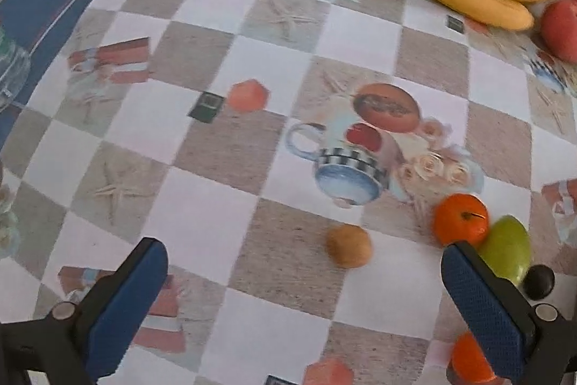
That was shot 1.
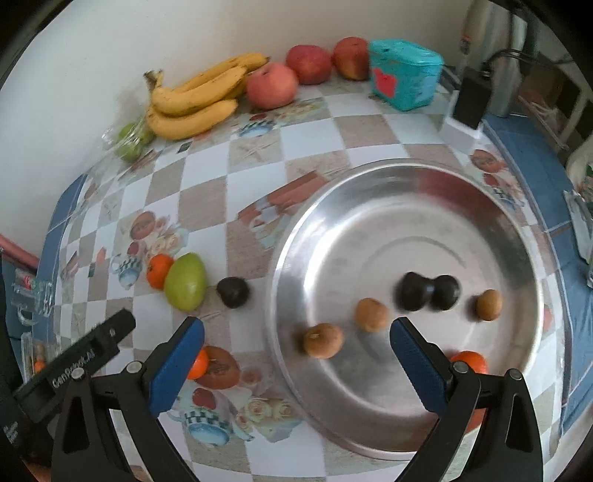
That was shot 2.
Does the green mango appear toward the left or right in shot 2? left
